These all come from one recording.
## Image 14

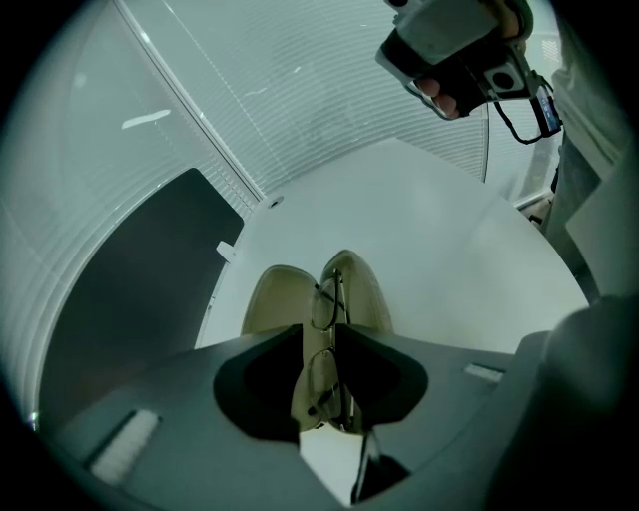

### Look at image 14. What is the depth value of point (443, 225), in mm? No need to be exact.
around 168 mm

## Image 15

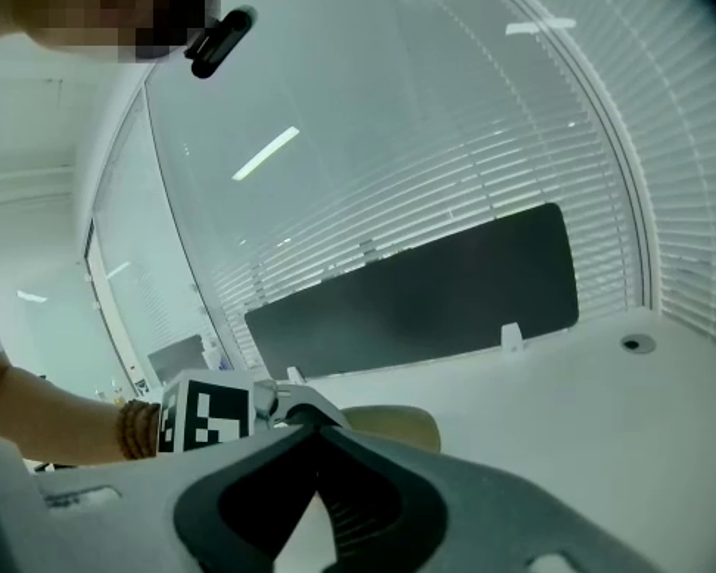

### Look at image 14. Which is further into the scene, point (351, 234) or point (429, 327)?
point (351, 234)

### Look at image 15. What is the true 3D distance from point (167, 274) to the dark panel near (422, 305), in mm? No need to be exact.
around 964 mm

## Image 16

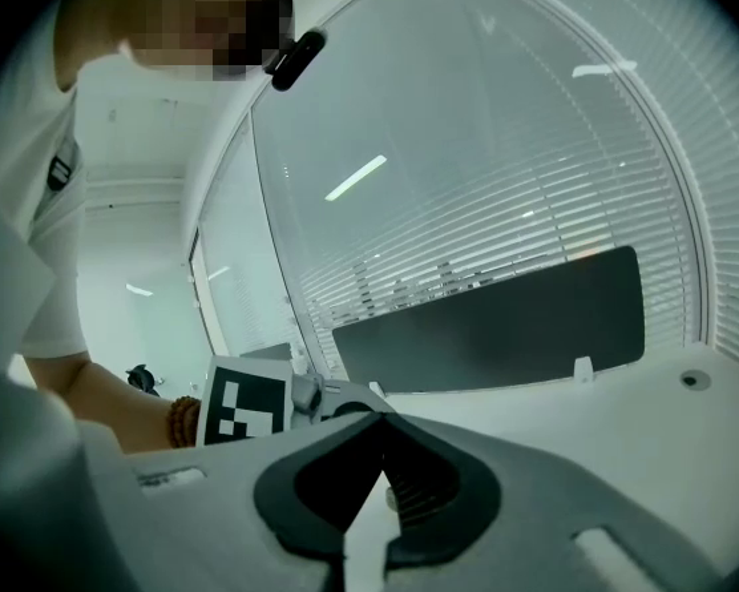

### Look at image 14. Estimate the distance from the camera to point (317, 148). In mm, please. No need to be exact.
around 488 mm

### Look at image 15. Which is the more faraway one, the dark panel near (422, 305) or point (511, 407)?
the dark panel near (422, 305)

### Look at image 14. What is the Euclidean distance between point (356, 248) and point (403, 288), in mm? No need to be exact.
around 88 mm

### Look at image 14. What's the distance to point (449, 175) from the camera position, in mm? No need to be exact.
around 212 mm

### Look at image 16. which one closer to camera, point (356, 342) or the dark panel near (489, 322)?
the dark panel near (489, 322)

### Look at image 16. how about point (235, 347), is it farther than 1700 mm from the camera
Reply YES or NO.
NO

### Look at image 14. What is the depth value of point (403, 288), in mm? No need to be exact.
around 149 mm

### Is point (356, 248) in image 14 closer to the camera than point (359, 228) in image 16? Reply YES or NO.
YES

